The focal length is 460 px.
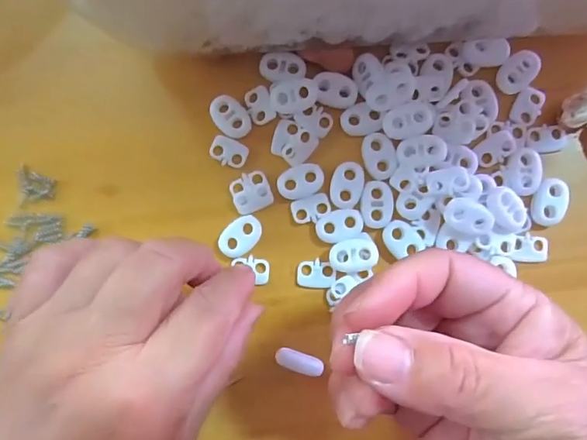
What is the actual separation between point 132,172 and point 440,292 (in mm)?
158

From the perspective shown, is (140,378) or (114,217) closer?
(140,378)

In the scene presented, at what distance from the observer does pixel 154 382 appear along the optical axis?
0.142m

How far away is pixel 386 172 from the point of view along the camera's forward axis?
8.49 inches

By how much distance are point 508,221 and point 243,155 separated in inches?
4.97

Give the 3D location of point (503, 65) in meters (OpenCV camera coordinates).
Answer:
(0.100, -0.074, 0.217)

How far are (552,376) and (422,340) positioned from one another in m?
0.038

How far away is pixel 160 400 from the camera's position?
0.142 meters

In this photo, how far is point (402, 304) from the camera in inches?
5.58

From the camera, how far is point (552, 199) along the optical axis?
0.211 m

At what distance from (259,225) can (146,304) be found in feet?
0.253

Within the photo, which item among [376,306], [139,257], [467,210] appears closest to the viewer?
[376,306]

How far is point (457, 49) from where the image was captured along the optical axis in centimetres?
22.0

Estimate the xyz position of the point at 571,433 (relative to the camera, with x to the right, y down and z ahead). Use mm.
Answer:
(73, 56, 120)

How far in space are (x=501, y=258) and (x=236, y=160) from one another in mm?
132

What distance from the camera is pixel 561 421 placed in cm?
12.1

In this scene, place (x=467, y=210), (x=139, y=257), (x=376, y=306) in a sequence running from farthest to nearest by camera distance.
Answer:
(x=467, y=210)
(x=139, y=257)
(x=376, y=306)

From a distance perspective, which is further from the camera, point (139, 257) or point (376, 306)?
point (139, 257)

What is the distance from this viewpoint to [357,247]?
8.25 inches

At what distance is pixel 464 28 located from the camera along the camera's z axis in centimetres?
21.7

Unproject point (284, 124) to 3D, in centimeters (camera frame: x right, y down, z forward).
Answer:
(-0.4, -4.6, 22.1)

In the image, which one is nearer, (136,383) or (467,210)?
(136,383)

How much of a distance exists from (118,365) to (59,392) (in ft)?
0.068
